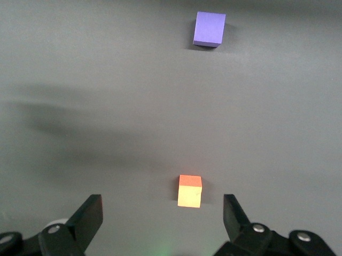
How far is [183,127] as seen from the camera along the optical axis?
564mm

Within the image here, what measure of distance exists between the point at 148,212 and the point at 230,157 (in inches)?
11.85

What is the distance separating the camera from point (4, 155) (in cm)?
61.9

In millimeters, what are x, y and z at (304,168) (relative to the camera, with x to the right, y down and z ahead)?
(366, 111, 569)

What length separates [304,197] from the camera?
588mm

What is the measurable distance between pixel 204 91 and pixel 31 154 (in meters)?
0.538

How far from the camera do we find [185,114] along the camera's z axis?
1.822 feet

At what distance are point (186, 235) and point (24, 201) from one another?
52.7 cm

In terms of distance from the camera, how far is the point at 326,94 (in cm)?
52.0

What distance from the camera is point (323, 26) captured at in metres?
0.485

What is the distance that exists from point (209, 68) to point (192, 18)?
0.126m

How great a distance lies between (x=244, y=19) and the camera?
0.492 metres

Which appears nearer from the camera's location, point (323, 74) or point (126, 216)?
point (323, 74)

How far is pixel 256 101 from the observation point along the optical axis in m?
0.535

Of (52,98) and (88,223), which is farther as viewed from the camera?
(52,98)

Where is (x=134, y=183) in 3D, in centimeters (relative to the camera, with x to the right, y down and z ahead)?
(-11.1, 16.2, 61.3)

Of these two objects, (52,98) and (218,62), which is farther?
(52,98)
